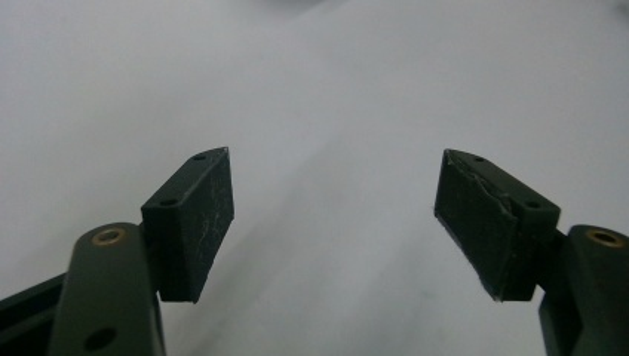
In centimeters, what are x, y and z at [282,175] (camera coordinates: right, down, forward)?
(-1.6, -0.1, 16.0)

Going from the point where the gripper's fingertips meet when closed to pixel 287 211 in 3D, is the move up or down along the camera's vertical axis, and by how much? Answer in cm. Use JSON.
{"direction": "down", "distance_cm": 2.0}

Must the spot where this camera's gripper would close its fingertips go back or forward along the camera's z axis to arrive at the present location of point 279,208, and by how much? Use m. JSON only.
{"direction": "forward", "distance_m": 0.045}

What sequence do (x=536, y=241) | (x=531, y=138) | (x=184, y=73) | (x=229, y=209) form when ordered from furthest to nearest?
(x=531, y=138) → (x=184, y=73) → (x=229, y=209) → (x=536, y=241)

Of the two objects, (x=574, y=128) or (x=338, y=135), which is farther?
(x=574, y=128)

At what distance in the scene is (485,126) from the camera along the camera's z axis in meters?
0.20

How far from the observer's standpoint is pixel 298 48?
0.20 metres

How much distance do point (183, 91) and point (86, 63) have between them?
2.03 inches

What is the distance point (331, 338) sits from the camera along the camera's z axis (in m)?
0.13

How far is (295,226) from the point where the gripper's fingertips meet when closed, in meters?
0.05

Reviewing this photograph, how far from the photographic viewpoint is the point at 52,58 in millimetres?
165

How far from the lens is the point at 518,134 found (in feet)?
0.67

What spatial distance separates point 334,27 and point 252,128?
0.322 ft

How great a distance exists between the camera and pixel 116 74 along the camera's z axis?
0.17 m

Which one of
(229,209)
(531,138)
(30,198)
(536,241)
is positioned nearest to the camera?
(536,241)

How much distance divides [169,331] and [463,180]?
0.389ft

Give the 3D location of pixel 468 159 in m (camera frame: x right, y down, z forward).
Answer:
(0.047, -0.006, 0.098)

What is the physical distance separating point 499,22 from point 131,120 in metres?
0.27

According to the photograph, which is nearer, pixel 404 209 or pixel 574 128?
pixel 404 209

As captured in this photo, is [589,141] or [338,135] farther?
[589,141]

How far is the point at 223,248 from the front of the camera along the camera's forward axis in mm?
140

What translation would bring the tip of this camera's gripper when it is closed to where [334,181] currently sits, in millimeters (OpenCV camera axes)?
(5, 6, 56)

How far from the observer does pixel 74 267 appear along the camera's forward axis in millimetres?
63

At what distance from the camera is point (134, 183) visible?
5.71 inches

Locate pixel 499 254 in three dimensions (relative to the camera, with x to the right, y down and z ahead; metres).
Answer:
(0.045, 0.019, 0.079)

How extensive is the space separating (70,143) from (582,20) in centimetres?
38.3

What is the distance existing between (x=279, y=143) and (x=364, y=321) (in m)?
0.09
